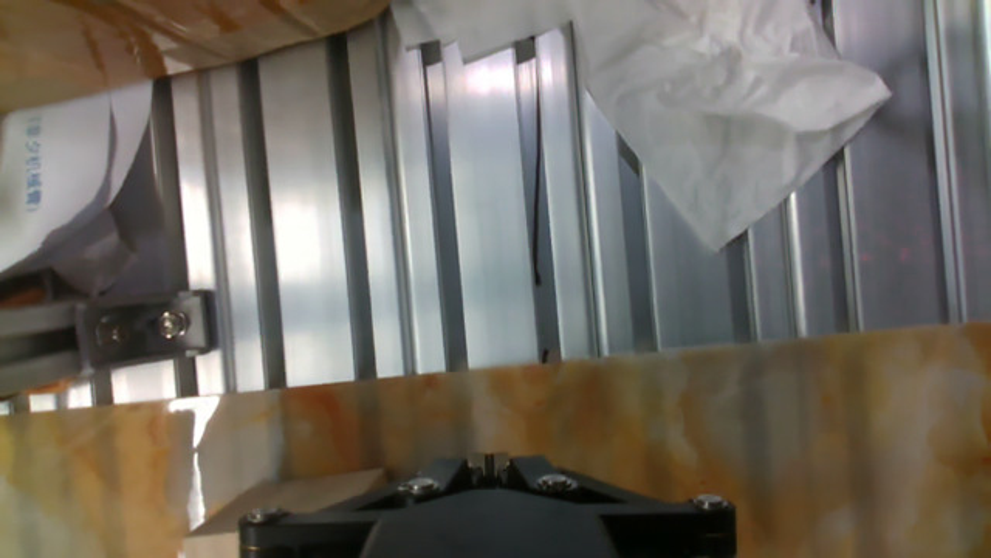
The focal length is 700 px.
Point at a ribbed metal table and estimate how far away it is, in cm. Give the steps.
Position in the image: (463, 202)
Opposite edges: (486, 59), (516, 363)
Span in the image = √((516 − 486)² + (363 − 59)²) = 305 px
Physical span ≈ 12.8 cm
Depth = focal length × physical span ÷ span in the image = 700 × 12.8 ÷ 305 = 29.4 cm
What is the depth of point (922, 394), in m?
0.278
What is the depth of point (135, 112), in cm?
30.7
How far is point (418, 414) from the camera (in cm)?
29.8
